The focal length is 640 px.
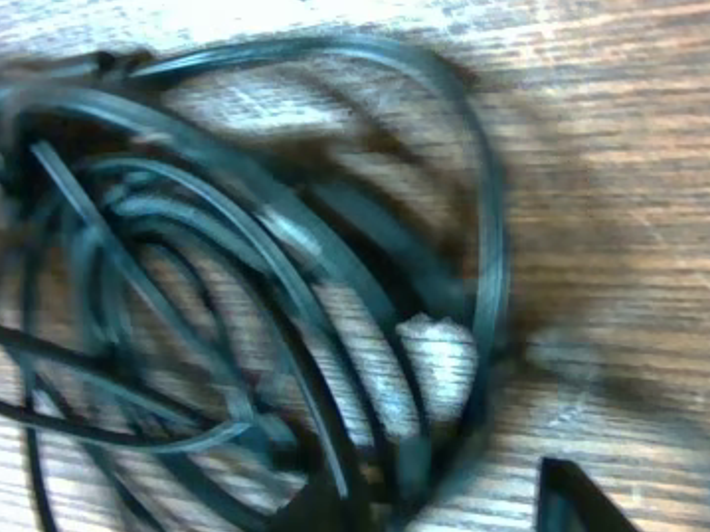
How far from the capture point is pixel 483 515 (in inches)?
4.90

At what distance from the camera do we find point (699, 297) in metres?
0.085

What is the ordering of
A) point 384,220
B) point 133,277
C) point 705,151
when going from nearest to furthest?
point 705,151
point 384,220
point 133,277

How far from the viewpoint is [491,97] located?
0.088 m

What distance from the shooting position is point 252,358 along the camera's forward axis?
0.132 metres

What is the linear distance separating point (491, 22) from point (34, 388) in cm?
15.0

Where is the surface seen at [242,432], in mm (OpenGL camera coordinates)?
(-23, -35, -140)

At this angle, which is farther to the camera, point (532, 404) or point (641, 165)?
point (532, 404)

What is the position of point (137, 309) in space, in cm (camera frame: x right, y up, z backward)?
(-4.5, -0.9, -14.3)

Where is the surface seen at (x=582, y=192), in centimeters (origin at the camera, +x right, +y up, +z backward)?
(3.2, 1.0, -8.7)

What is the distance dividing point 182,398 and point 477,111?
0.095 meters

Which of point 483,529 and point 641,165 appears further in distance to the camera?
point 483,529

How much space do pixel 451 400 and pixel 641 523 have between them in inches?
1.54

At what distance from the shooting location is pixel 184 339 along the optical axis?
5.37 inches

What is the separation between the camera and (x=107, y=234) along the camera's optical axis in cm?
13.0

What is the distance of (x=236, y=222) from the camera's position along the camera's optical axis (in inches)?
4.39

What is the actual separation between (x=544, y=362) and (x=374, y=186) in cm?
4.0

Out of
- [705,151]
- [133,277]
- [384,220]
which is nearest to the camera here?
[705,151]

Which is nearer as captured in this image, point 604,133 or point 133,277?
point 604,133

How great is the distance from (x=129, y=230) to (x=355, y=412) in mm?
55

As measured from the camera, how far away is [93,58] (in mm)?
122

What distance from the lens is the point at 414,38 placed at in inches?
3.58

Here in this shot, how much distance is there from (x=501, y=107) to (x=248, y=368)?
75 mm
